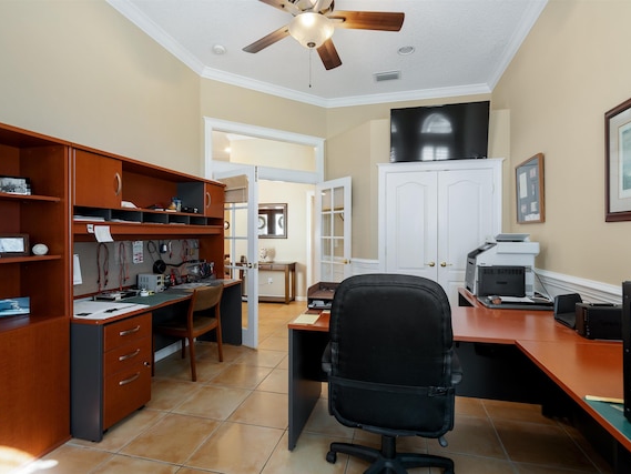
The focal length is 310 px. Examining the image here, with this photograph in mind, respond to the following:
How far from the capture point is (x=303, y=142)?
14.8 feet

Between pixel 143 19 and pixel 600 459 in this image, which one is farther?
pixel 143 19

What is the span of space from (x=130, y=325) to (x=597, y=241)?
10.3 ft

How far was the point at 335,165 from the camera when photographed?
14.9 feet

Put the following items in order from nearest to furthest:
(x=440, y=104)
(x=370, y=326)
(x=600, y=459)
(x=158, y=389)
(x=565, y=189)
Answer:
1. (x=370, y=326)
2. (x=600, y=459)
3. (x=565, y=189)
4. (x=158, y=389)
5. (x=440, y=104)

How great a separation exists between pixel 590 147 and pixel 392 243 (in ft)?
7.26

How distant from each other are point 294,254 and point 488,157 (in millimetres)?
3726

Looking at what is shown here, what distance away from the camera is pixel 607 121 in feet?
5.75

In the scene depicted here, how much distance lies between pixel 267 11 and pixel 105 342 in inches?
117

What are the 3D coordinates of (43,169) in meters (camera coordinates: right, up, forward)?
(-1.72, 0.43, 2.04)

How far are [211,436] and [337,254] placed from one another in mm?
2688

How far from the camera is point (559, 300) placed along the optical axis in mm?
1898

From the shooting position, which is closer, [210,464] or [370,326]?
[370,326]

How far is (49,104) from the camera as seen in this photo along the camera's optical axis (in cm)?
229

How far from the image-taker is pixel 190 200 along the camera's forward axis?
3.49 m

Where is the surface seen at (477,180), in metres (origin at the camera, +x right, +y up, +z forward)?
(1.95, 0.68, 3.65)

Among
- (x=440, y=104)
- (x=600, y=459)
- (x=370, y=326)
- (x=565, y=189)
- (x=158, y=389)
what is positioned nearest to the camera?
(x=370, y=326)

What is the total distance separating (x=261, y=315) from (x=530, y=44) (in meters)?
4.81

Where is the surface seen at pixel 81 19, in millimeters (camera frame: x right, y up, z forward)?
(-1815, 1691, 2484)

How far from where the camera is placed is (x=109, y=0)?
2.69 meters

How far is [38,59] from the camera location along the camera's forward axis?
2215 mm

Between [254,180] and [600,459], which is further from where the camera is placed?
[254,180]

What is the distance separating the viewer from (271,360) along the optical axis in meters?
3.36
